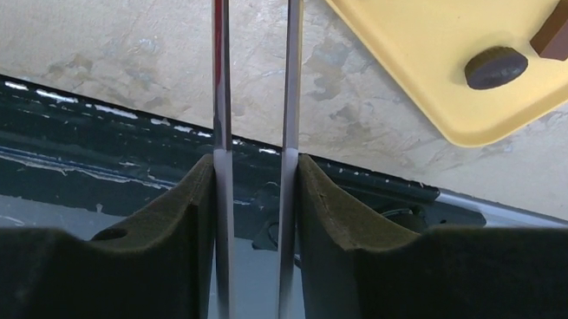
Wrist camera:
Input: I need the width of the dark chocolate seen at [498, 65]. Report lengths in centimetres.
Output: 2.4 centimeters or so.
